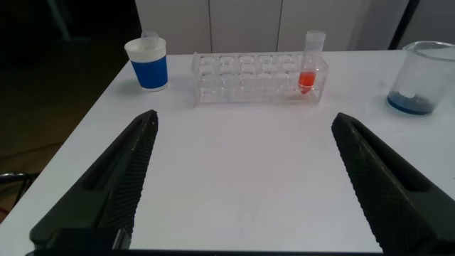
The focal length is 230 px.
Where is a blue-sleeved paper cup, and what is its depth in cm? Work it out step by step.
Location: (147, 59)
Endpoints: (133, 65), (165, 63)
Size in pixels = √((165 − 133)² + (65 − 63)²) = 32 px
Physical size ≈ 6.2 cm
Distance = focal length × physical size / size in pixels = 230 × 6.2 / 32 = 44.6 cm
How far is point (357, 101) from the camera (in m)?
0.439
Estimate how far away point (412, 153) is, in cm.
33.3
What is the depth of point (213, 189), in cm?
29.5
